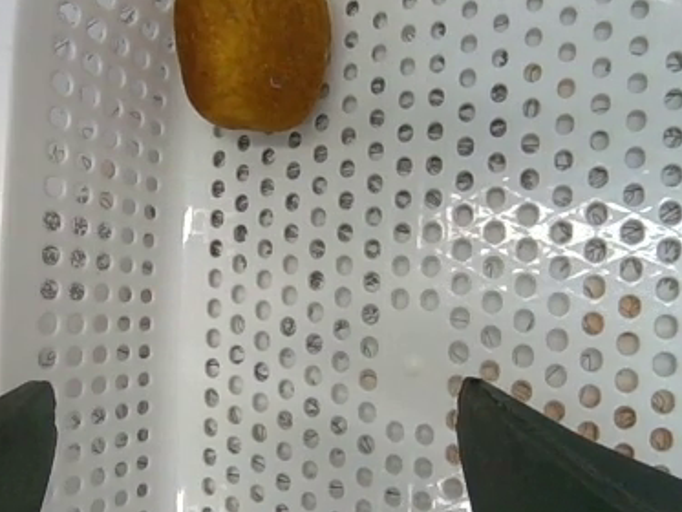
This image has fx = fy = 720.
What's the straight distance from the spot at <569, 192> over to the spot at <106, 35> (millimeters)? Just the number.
169

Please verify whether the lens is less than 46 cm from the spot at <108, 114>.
yes

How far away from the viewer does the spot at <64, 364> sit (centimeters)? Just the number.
23.8

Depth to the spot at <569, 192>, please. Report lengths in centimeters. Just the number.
25.0

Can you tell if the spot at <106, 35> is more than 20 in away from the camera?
no

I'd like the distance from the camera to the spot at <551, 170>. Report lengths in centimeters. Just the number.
25.0

